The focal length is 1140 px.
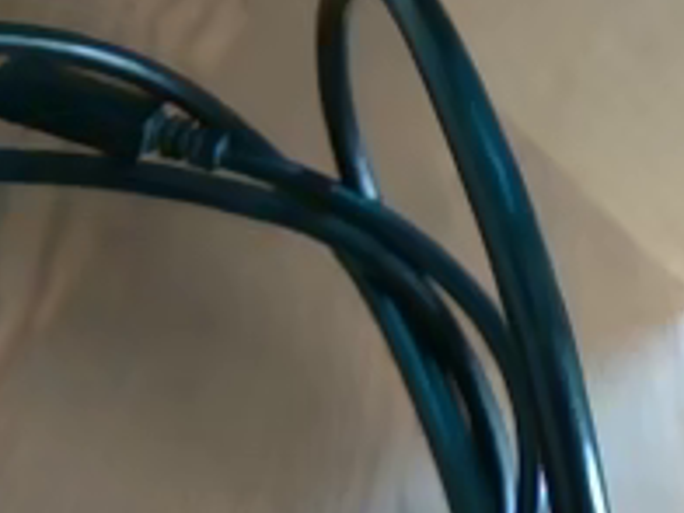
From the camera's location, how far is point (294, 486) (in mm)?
511

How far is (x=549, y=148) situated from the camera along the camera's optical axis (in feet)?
3.101

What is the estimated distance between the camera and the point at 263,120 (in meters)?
0.676

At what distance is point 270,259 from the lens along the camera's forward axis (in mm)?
600

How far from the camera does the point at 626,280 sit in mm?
907

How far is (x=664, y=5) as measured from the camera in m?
0.860

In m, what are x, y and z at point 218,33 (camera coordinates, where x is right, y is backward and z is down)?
(-0.069, -0.700, -0.133)

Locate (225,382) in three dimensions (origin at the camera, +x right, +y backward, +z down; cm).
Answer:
(-4.8, -52.3, 5.5)

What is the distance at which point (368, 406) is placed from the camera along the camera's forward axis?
58.2 centimetres

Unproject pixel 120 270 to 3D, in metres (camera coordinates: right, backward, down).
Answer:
(-0.092, -0.522, 0.006)

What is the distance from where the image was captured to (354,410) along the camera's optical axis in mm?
573

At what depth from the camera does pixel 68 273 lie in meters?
0.501
